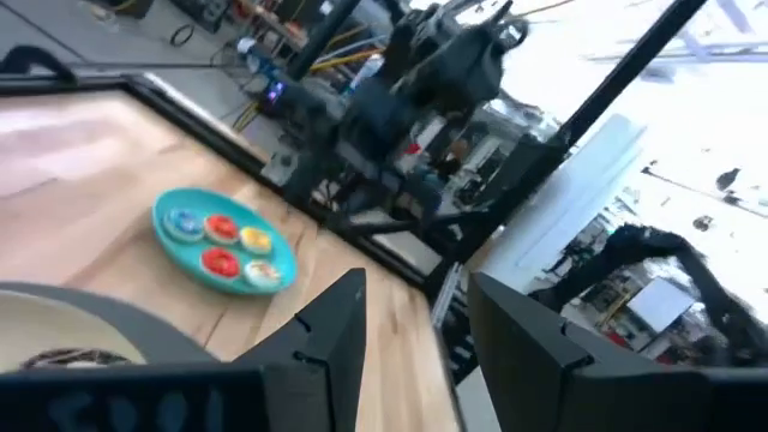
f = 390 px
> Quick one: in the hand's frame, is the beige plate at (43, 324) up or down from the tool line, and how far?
10.8 cm down
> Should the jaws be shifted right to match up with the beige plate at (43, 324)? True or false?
false
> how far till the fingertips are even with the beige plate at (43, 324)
about 13.5 cm
